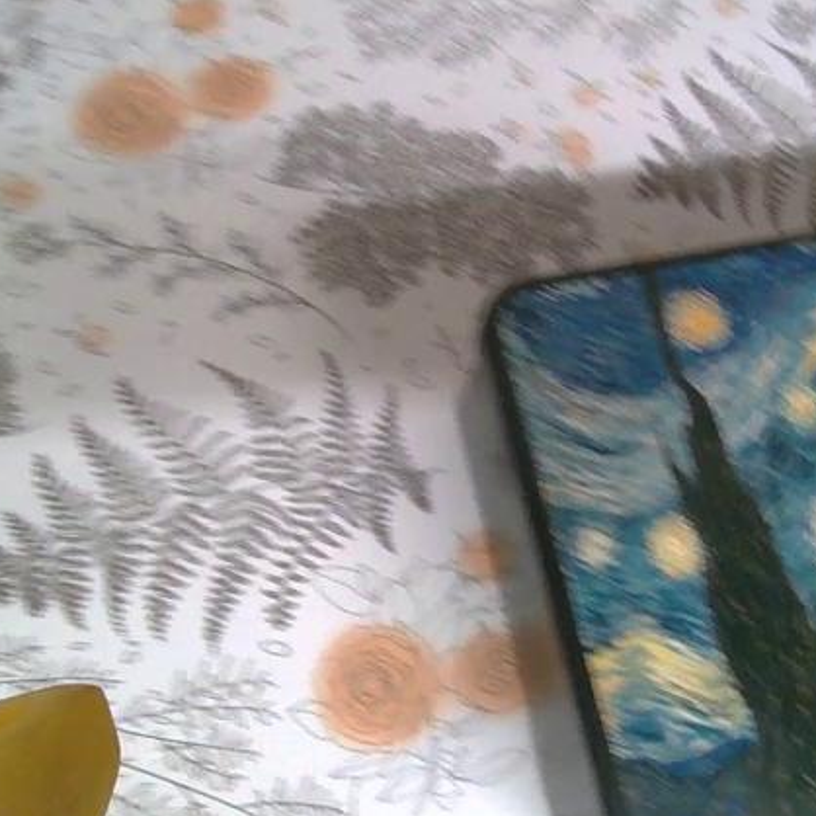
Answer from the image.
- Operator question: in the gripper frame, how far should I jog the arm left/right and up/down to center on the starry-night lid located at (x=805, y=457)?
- 8.6 centimeters right, then 2.2 centimeters down
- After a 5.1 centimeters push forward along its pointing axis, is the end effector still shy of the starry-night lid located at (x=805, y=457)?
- yes
